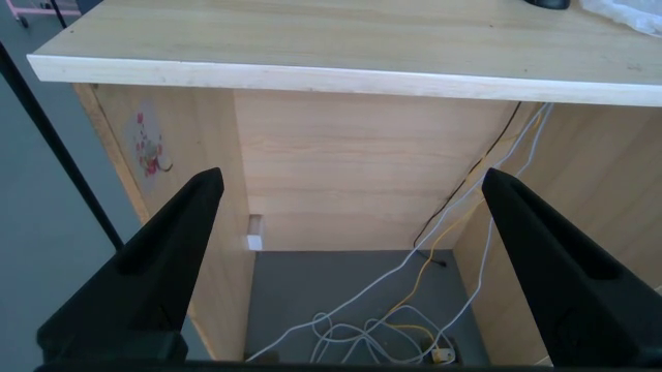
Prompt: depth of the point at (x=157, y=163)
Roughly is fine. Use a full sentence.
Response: The point at (x=157, y=163) appears at a camera distance of 0.40 m.

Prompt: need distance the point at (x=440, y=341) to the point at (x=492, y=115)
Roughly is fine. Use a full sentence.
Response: The distance from the point at (x=440, y=341) to the point at (x=492, y=115) is 0.71 m.

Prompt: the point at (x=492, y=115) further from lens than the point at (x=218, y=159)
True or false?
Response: true

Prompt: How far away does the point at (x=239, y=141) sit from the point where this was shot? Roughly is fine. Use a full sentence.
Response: The camera depth at the point at (x=239, y=141) is 0.87 m.

